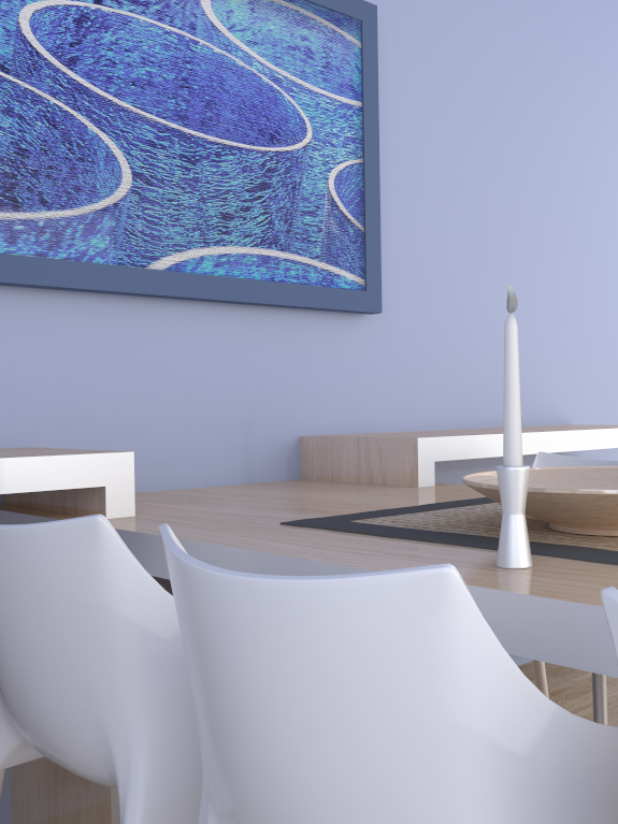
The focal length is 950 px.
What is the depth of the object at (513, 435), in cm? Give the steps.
Edge pixels: (511, 286), (509, 569)
Actual size ≈ 34.8 cm
Size in pixels = √((511 − 509)² + (569 − 286)²) = 283 px
Depth = focal length × actual size / size in pixels = 950 × 34.8 / 283 = 116.8 cm
